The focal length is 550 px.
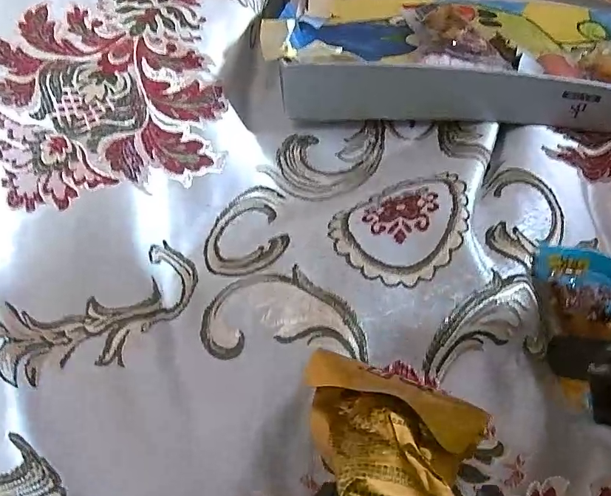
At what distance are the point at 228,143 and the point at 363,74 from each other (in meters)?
0.080

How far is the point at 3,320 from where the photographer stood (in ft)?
0.586

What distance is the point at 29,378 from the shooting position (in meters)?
0.171

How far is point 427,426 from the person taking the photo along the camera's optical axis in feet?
0.479

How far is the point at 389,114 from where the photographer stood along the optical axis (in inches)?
11.87

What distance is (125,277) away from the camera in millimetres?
224

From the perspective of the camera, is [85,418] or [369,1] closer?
[85,418]

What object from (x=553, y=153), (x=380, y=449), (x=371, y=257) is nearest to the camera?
(x=380, y=449)

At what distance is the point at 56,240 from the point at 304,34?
20.0 centimetres

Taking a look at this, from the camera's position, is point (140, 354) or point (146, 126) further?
point (146, 126)

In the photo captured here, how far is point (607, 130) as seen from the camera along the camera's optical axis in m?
0.289

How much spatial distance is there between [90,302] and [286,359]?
8.4cm

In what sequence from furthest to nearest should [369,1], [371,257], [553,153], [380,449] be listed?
[369,1] > [553,153] > [371,257] > [380,449]

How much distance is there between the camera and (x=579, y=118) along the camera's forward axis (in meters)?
0.287

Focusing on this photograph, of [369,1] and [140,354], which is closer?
[140,354]

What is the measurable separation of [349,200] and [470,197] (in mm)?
65

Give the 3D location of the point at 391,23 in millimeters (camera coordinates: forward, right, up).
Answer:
(426, 62, 189)

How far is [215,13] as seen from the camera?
33.3 cm

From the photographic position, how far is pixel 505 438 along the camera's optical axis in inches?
7.40

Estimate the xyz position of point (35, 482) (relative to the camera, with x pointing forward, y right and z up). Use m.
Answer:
(0.129, -0.078, -0.059)

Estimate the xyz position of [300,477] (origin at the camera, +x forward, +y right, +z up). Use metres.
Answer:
(0.175, -0.003, -0.077)

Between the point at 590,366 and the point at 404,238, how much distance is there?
10.3 cm

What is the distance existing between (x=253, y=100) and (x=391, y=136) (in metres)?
0.086
